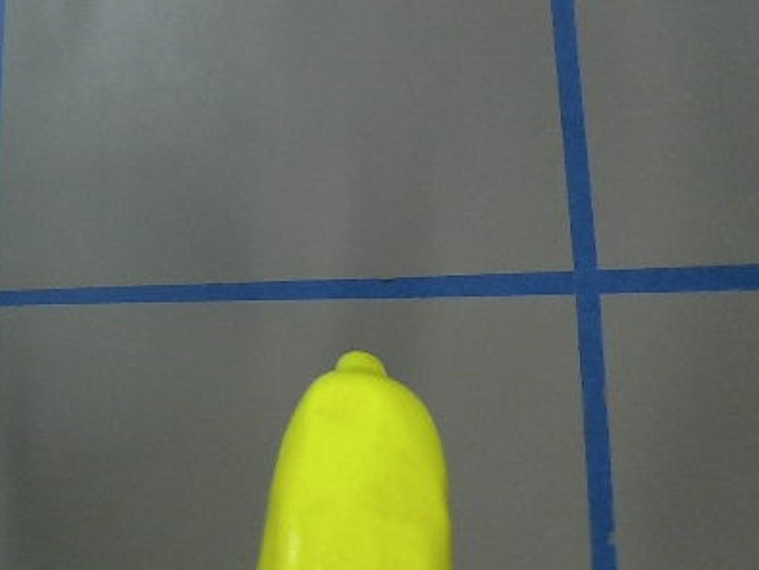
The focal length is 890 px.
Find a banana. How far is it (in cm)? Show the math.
Position in the image: (355, 551)
Endpoints: (272, 490), (450, 525)
Span in pixels = sqrt((450 - 272)^2 + (525 - 490)^2) = 181 px
Physical span: about 3.6 cm
Distance from the camera = focal length * physical span / span in pixels = 890 * 3.6 / 181 = 17.7 cm
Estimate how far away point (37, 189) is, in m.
0.591
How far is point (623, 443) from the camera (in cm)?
36.2
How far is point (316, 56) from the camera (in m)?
0.475
